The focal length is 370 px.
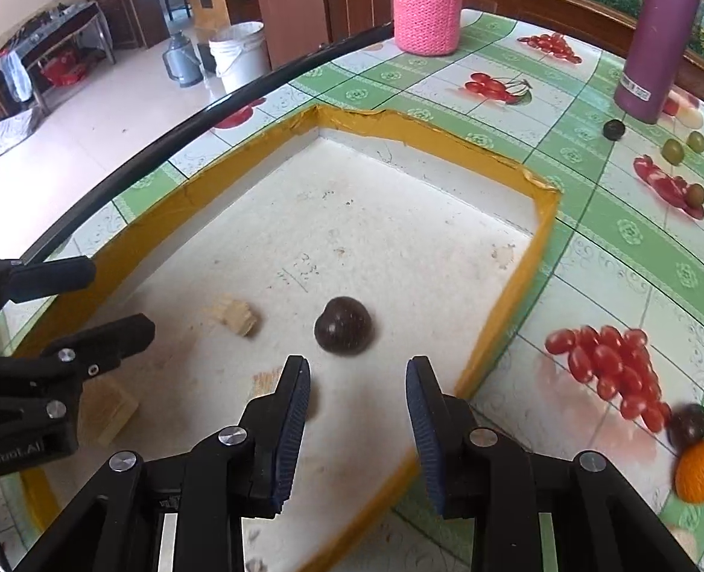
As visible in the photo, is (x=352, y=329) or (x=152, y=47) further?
(x=152, y=47)

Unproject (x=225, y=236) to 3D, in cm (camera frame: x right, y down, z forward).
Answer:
(-8.0, -3.1, 22.3)

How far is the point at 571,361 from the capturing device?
16.7cm

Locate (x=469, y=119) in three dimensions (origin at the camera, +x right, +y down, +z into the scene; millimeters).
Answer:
(99, -139, 279)

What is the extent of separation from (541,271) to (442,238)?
0.06m

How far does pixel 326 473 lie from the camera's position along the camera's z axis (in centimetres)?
14.8

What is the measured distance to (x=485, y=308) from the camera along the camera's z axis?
0.609 feet

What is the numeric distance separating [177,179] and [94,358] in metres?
0.19

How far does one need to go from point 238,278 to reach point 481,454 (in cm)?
17.0

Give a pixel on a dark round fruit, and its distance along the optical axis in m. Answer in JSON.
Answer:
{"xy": [344, 324], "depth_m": 0.166}

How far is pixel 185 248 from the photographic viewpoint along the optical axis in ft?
0.72

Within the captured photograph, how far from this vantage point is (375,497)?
140mm

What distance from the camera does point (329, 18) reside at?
114.3cm

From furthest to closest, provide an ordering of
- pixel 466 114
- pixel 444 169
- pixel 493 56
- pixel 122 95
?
pixel 122 95 → pixel 493 56 → pixel 466 114 → pixel 444 169

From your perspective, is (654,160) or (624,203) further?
(654,160)

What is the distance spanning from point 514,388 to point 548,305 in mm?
54

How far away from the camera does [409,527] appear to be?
134mm

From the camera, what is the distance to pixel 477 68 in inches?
13.20
